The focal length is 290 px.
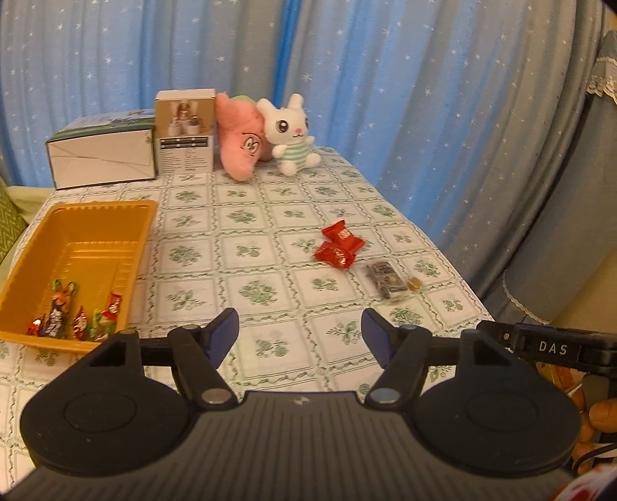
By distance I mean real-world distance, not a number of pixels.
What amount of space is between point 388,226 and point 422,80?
580 mm

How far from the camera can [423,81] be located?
773 millimetres

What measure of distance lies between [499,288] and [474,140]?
70.3cm

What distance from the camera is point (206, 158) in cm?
61.6

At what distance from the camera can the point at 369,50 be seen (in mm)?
728

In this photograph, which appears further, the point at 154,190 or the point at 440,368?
the point at 154,190

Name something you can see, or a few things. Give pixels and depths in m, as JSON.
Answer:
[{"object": "small brown candy", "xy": [415, 284], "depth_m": 0.438}, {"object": "pink plush", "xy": [241, 139], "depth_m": 0.618}, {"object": "dark silvery packet", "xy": [386, 279], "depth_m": 0.422}, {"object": "white bunny plush", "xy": [289, 133], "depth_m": 0.616}, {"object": "orange basket", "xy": [96, 216], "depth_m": 0.386}]

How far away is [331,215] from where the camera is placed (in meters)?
0.569

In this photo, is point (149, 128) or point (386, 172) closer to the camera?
point (149, 128)

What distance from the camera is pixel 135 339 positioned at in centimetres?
8.0

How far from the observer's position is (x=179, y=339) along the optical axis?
88 mm

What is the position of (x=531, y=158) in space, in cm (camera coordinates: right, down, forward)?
(92.1, -34.3, 84.0)

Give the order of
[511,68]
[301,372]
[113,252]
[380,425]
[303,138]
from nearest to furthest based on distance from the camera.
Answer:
[380,425] → [301,372] → [113,252] → [303,138] → [511,68]

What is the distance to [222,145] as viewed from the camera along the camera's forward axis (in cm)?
62.3

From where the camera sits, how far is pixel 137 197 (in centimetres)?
52.2

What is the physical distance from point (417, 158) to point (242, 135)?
0.626 metres

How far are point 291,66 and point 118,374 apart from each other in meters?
0.832

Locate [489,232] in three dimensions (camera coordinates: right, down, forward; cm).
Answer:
(83.8, -5.0, 108.5)
